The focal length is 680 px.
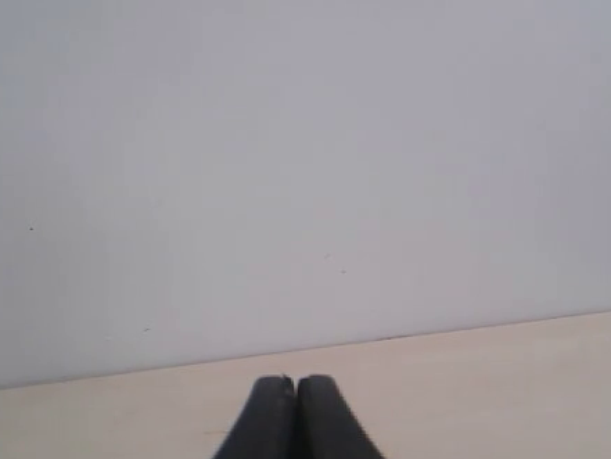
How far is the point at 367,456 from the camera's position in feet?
0.275

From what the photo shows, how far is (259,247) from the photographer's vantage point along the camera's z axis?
664 millimetres

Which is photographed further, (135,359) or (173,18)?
(135,359)

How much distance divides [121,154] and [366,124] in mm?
226

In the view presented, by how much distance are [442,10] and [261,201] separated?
0.234 m

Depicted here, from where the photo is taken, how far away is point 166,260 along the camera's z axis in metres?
0.658

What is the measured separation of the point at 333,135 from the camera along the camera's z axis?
0.632 meters

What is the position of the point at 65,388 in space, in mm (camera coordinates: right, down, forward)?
(-240, 160, 680)

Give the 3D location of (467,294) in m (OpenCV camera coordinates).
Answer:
(0.167, 0.067, 0.708)

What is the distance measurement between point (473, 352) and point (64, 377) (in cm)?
41.4

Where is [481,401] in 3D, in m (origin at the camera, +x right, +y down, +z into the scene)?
(0.152, 0.149, 0.597)

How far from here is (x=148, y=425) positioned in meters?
0.603

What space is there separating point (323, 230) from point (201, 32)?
0.215m

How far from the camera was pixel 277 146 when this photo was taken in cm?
62.9

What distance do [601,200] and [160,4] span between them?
1.501ft

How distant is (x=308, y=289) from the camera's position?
68.6 centimetres

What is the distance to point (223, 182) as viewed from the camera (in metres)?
0.636

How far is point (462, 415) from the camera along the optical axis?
0.577m

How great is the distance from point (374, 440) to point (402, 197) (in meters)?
0.232
